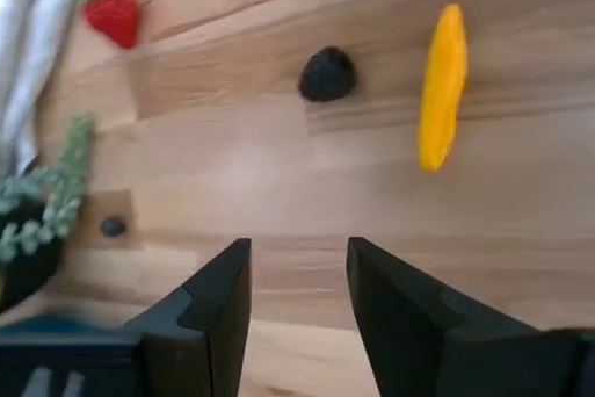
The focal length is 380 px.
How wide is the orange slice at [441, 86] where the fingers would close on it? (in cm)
about 1.6 centimeters
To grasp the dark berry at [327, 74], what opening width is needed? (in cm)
about 2.7 centimeters
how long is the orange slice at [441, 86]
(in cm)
about 6.7 centimeters
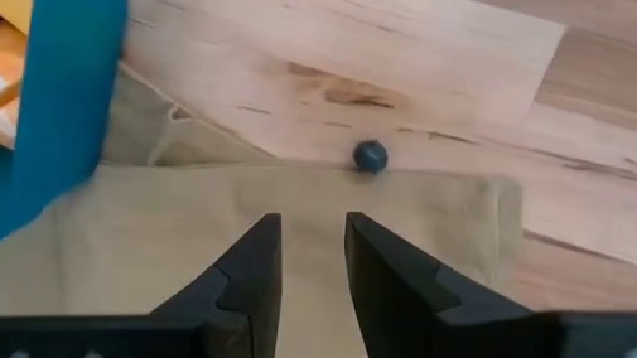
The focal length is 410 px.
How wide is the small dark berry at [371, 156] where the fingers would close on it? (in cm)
about 1.6 centimeters
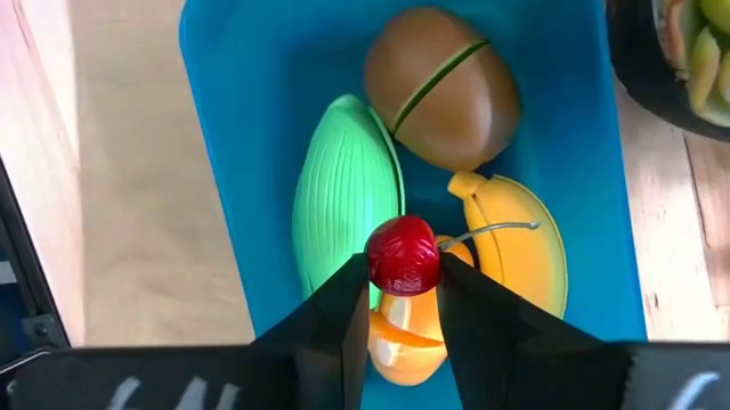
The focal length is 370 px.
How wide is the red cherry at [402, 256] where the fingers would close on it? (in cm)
about 1.9 centimeters
